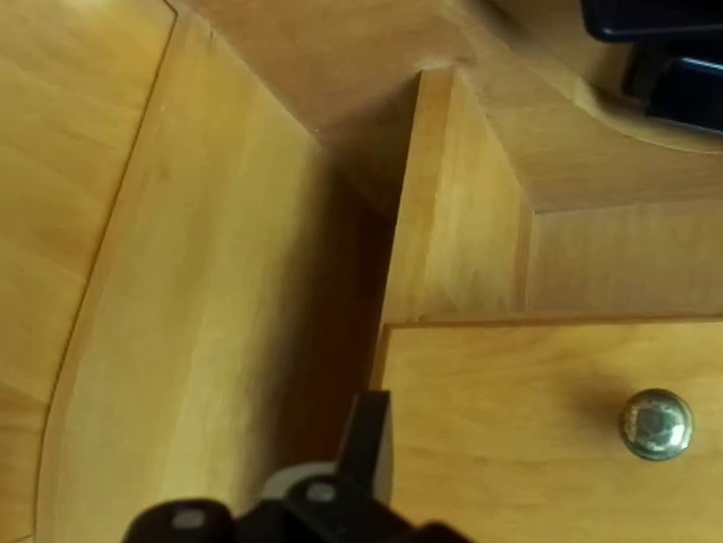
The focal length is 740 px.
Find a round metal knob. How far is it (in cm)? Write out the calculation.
Position in the image: (656, 426)
Opposite edges: (618, 425), (694, 425)
Size in the image = 694 - 618 = 76 px
Real size ≈ 2.1 cm
Distance = focal length · real size / size in the image = 740 · 2.1 / 76 = 20.4 cm
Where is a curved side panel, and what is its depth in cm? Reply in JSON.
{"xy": [138, 373], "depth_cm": 29.7}
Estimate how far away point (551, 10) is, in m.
0.320
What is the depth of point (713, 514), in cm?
21.5
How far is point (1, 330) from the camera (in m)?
0.253
